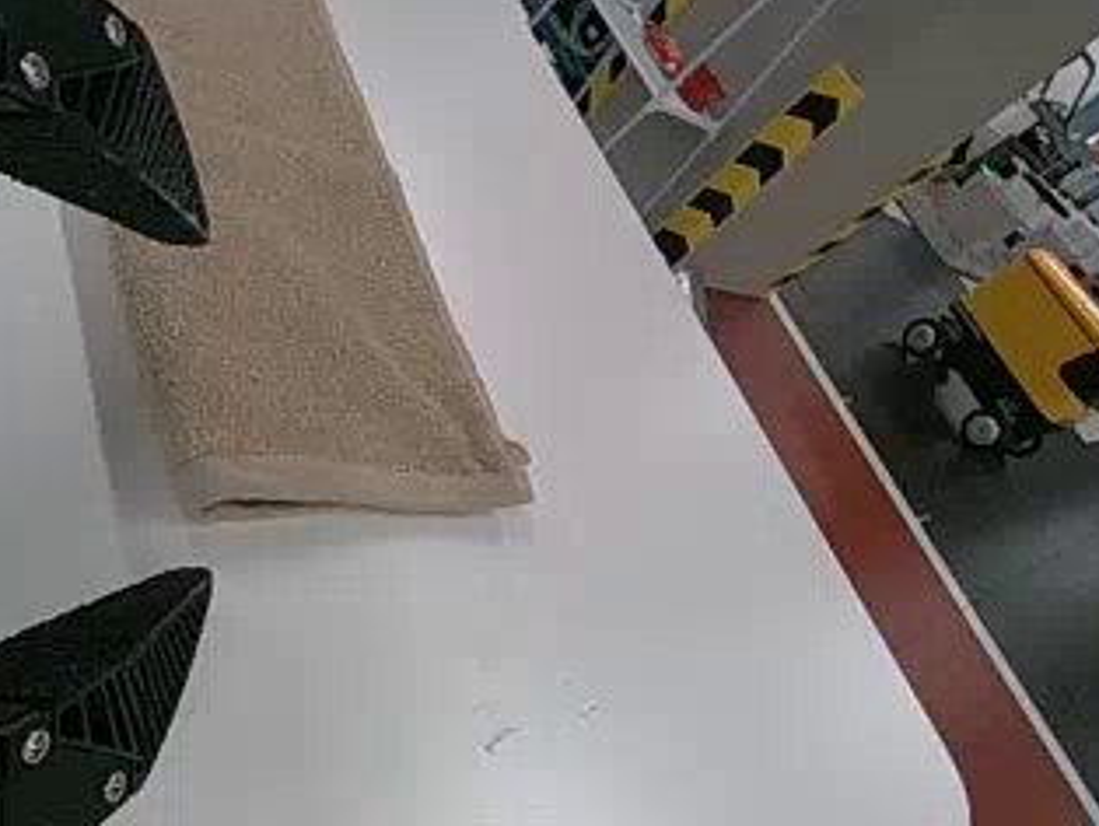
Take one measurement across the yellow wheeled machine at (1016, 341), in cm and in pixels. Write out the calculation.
Physical size ≈ 74.7 cm
Edge pixels: (983, 285), (1067, 426)
Size in the image = √((1067 - 983)² + (426 - 285)²) = 164 px
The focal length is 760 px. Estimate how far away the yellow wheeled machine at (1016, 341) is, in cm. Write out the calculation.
Depth = focal length · physical size / size in the image = 760 · 74.7 / 164 = 346.2 cm
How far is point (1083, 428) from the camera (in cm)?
537.8
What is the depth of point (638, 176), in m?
2.51
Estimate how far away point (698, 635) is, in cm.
38.3
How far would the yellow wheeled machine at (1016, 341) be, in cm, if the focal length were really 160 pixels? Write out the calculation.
Depth = focal length · physical size / size in the image = 160 · 74.7 / 164 = 72.9 cm
